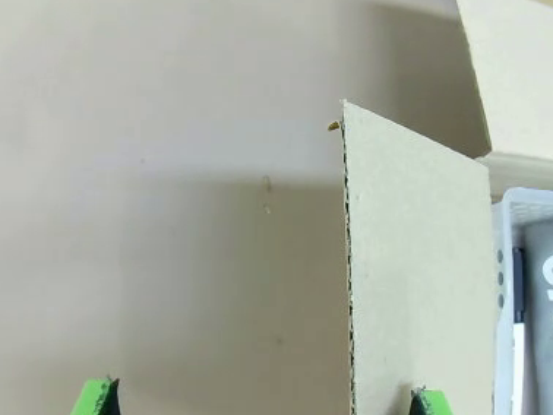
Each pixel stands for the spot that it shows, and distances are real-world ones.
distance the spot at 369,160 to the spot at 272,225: 16.6 cm
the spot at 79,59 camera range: 29.3 cm
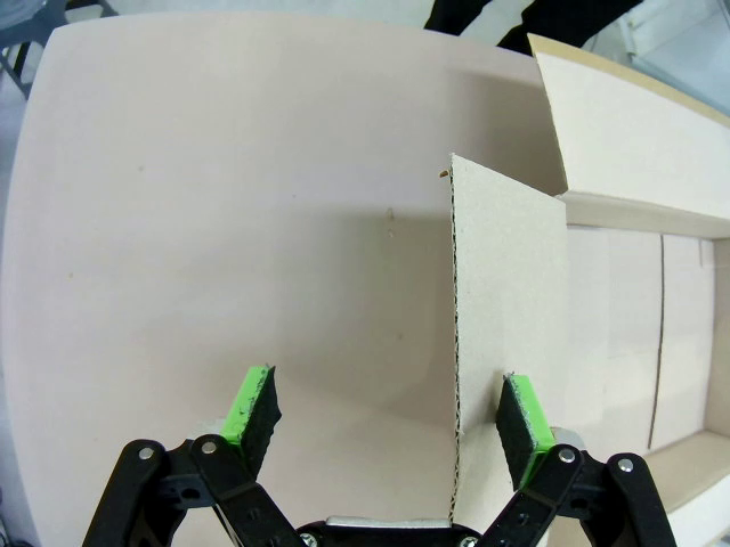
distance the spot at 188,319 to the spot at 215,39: 22.6 cm
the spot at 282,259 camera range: 29.2 cm
